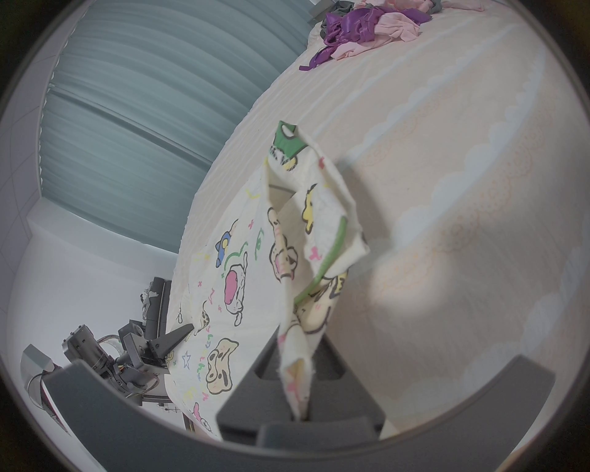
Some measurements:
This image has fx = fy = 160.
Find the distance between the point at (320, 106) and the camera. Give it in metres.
About 0.183m.
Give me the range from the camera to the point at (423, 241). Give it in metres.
About 0.065m.
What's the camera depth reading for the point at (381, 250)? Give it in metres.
About 0.079m.
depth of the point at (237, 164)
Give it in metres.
About 0.393m.
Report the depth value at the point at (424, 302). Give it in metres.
About 0.055m.
